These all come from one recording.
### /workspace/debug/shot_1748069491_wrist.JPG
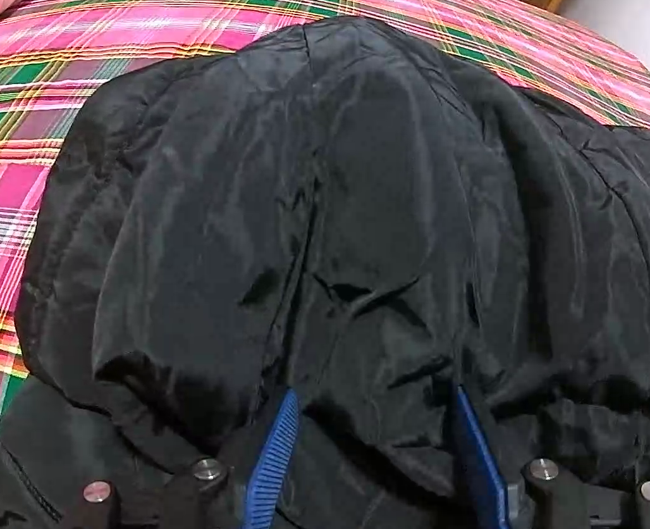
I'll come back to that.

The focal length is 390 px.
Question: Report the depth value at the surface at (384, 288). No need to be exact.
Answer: 11 cm

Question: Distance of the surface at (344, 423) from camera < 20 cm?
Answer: Yep

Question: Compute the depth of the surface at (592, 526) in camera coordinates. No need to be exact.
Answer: 5 cm

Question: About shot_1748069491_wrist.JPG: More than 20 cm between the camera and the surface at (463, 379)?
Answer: Nope

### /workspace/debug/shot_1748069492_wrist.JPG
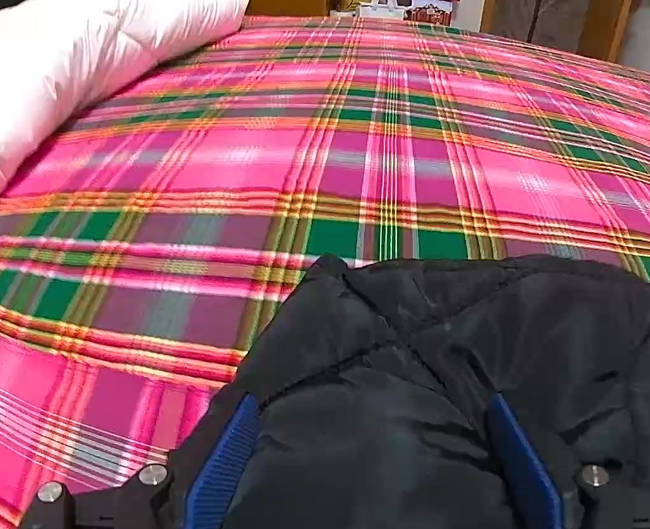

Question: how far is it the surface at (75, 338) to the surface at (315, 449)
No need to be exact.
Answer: 19 cm

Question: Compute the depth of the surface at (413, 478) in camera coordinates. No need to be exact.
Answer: 9 cm

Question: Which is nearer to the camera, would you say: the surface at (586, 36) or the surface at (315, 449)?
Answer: The surface at (315, 449)

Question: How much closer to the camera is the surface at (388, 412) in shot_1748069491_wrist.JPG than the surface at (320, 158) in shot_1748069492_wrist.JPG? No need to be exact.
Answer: 23 cm

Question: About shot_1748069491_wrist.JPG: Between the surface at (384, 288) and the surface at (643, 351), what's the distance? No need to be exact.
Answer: 9 cm

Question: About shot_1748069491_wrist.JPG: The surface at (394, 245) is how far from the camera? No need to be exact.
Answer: 12 cm

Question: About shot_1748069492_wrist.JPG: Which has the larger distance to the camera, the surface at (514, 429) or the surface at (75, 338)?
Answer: The surface at (75, 338)

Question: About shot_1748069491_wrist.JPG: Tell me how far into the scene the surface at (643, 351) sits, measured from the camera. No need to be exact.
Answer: 9 cm

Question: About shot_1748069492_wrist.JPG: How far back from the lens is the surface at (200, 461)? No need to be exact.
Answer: 8 cm

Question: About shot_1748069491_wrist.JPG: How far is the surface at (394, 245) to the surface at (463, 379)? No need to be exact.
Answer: 5 cm

